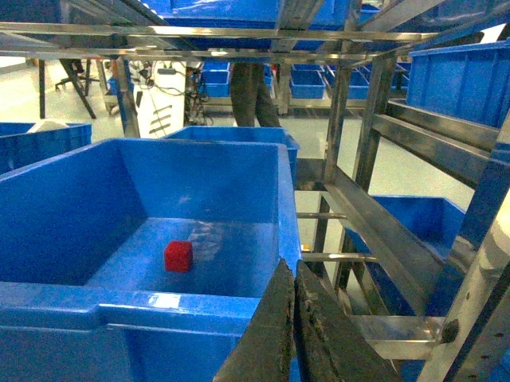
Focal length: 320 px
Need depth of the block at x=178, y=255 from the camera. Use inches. 19.3
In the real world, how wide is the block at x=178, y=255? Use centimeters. 4.2
